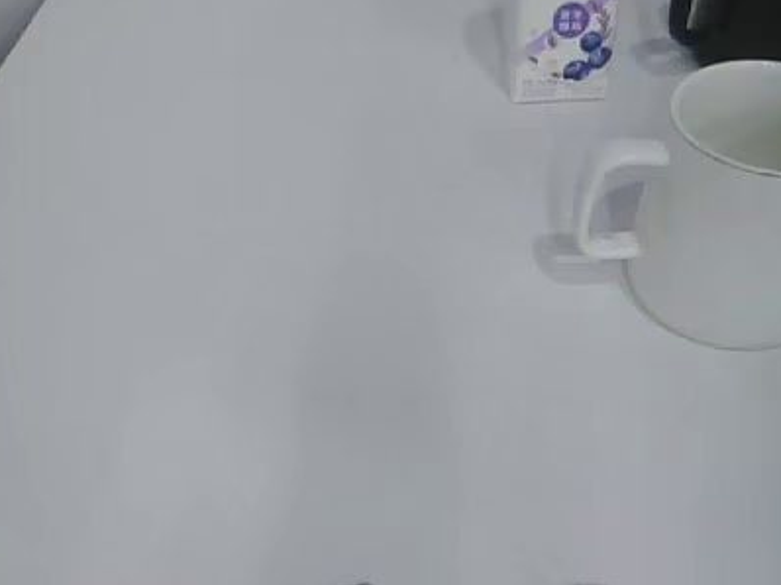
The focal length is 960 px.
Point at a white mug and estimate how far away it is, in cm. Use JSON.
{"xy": [732, 254], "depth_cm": 37.6}
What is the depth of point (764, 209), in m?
0.361
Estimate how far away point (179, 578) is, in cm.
32.8
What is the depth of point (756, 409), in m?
0.383
